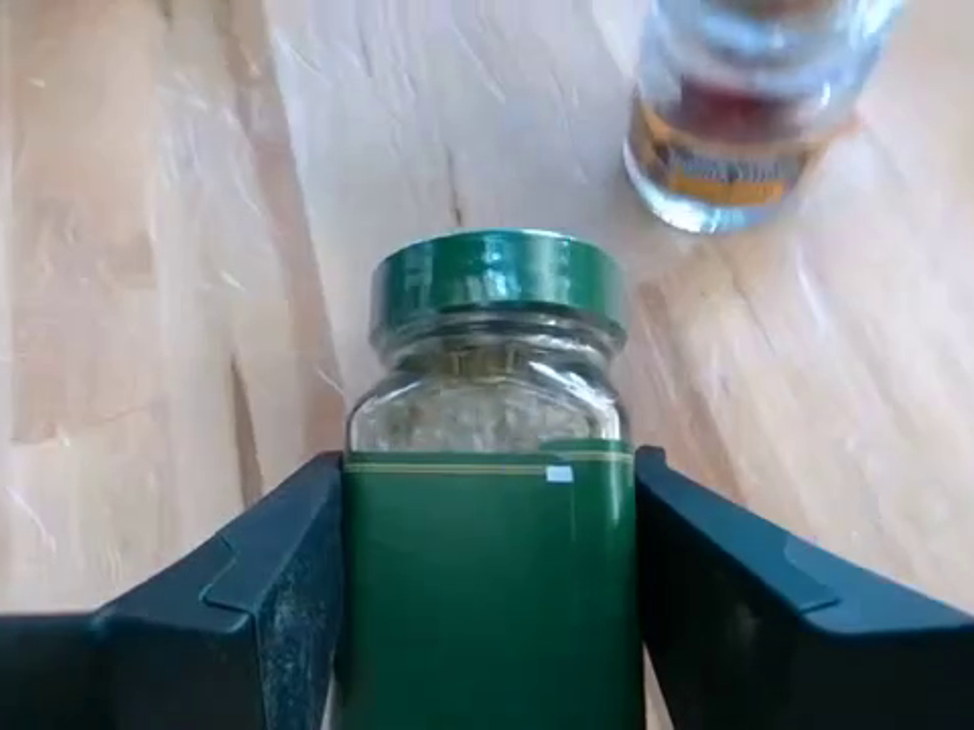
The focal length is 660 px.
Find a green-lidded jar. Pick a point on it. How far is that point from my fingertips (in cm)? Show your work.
Where the fingertips would meet: at (483, 480), depth ≈ 10.9 cm
Green-lidded jar: at (494, 505), depth ≈ 8.6 cm
Ahead = object depth - fingertip depth = 8.6 - 10.9 = -2.3 cm
Right of the fingertips ≈ -0.1 cm
Down from the fingertips ≈ -0.1 cm
Total distance = √(ahead² + right² + down²) = √((-2.3)² + (-0.1)² + (-0.1)²) = 2.3 cm
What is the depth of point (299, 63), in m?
0.19
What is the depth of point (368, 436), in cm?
9.5
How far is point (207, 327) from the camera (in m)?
0.17
